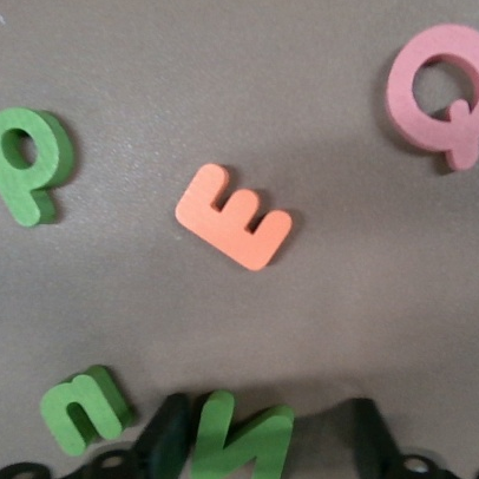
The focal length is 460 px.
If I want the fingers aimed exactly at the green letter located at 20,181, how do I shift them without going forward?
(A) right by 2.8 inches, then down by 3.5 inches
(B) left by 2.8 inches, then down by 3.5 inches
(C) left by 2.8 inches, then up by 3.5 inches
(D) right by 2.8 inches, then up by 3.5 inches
(C)
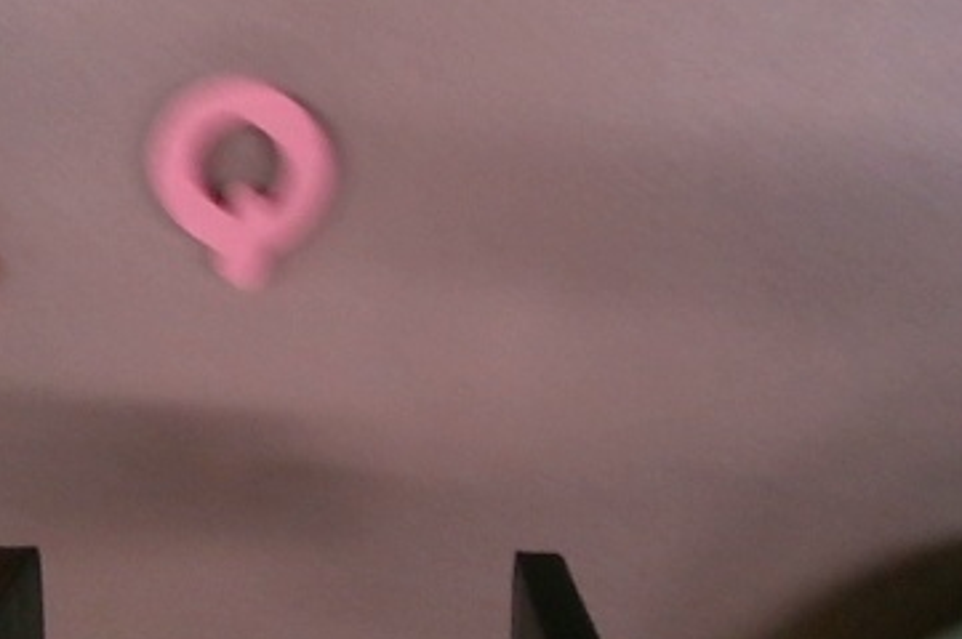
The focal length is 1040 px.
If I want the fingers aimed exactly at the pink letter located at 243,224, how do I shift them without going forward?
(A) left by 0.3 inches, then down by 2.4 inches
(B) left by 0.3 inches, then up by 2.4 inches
(B)
